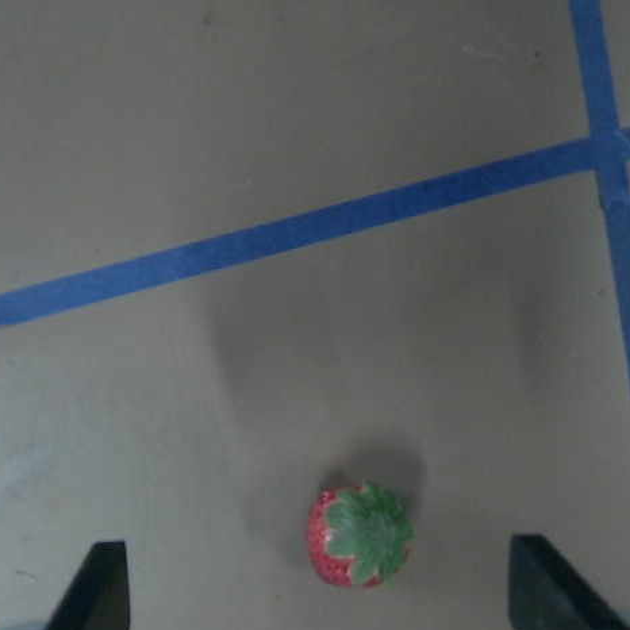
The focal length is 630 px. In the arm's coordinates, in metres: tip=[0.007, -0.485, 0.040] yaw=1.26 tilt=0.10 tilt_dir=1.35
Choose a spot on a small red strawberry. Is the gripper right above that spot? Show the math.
Small red strawberry: at (360, 527)
Spot straight below the gripper: (291, 488)
Error right in the image ~ 0.017 m
Error up in the image ~ -0.004 m
Image right, in the arm's axes = (cos(yaw), sin(yaw)) = (cos(1.26), sin(1.26)) = (0.306, 0.952)
Image up, in the arm's axes = (-sin(yaw), cos(yaw)) = (-0.952, 0.306)
Move = error right * image right + error up * image up = 0.017 * (0.306, 0.952) + (-0.004) * (-0.952, 0.306) = (0.009, 0.015) m
New position = tip + move = (0.007, -0.485) + (0.009, 0.015) = (0.016, -0.470) m
Distance to move = sqrt(0.009**2 + 0.015**2) = 0.017 m
Lined up (within 0.02 m)? 0.017 < 0.02, so yes
